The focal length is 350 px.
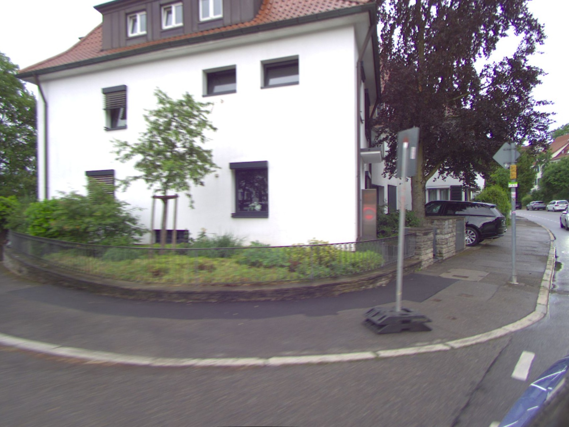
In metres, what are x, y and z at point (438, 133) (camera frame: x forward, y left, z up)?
(13.35, -5.61, 2.81)

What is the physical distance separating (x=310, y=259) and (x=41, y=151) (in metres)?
11.7

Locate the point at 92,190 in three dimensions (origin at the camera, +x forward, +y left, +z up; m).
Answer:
(9.78, 5.52, 0.64)

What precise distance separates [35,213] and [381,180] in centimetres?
1556

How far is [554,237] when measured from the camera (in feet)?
63.0

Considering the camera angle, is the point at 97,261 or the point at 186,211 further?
the point at 186,211

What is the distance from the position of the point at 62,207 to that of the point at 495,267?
1167cm

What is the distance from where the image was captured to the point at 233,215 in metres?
10.7

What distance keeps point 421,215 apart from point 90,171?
42.3 ft

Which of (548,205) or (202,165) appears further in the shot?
(548,205)

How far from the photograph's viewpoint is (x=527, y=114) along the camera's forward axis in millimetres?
13676

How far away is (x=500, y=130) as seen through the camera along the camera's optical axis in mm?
13912

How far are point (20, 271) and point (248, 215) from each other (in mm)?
6556

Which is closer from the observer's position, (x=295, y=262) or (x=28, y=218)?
(x=295, y=262)

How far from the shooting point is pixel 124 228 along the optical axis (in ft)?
32.2

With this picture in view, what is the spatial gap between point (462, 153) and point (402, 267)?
8.43 m

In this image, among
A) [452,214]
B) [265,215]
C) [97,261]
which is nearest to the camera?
[97,261]

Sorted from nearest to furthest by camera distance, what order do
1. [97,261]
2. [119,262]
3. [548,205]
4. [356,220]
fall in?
[119,262]
[97,261]
[356,220]
[548,205]

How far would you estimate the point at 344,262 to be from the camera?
25.1 ft

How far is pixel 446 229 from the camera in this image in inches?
442

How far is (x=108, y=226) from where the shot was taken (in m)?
9.87

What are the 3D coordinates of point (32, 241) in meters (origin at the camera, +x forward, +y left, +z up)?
(9.13, 6.85, -0.74)

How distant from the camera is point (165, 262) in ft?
23.5
